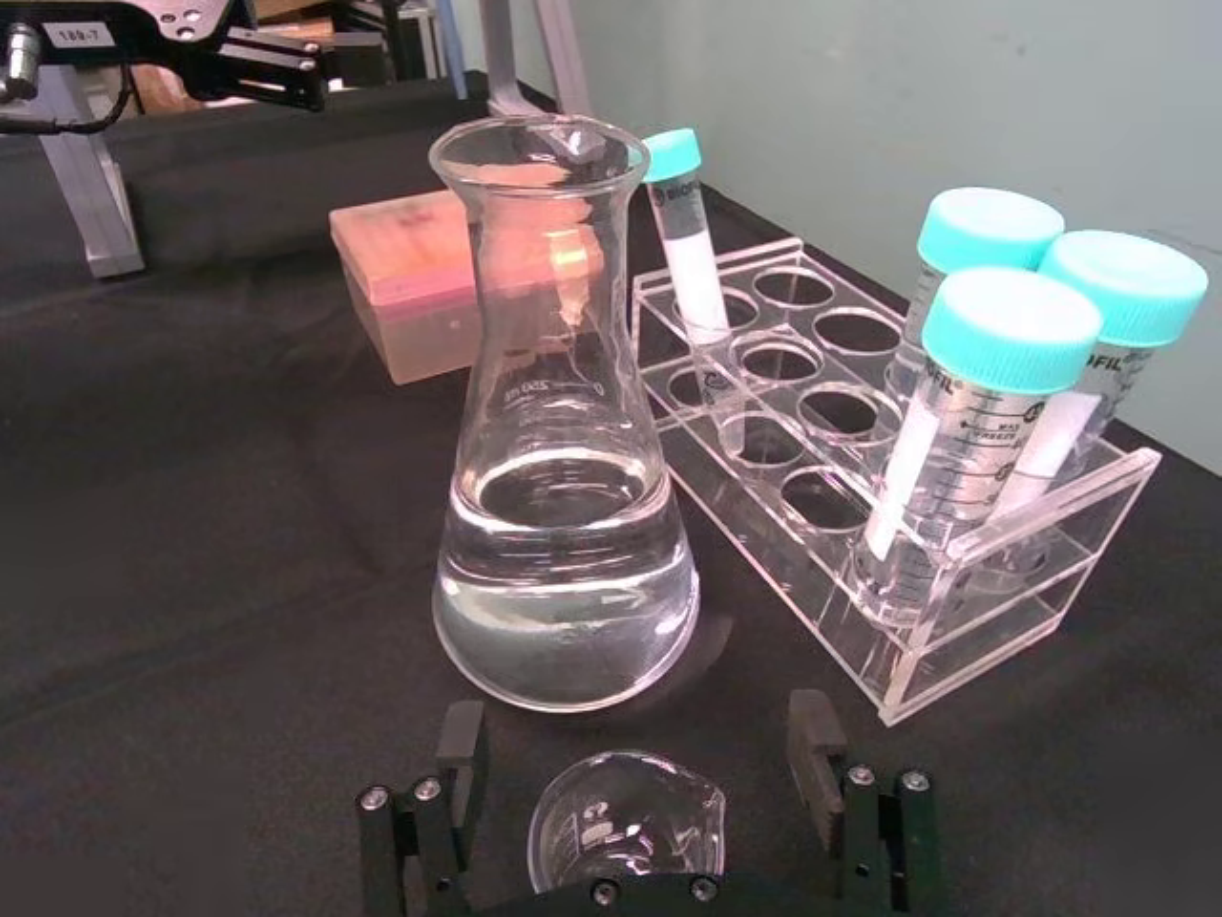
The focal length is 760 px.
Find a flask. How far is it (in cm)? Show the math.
Location: (566, 478)
Edge pixels: (562, 117), (567, 711)
Size in the image = sqrt((567 - 562)^2 + (711 - 117)^2) = 594 px
True size ≈ 15.7 cm
Depth = focal length * true size / size in the image = 760 * 15.7 / 594 = 20.1 cm
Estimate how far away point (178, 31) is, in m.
0.266
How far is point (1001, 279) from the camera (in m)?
0.166
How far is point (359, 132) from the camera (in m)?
0.590
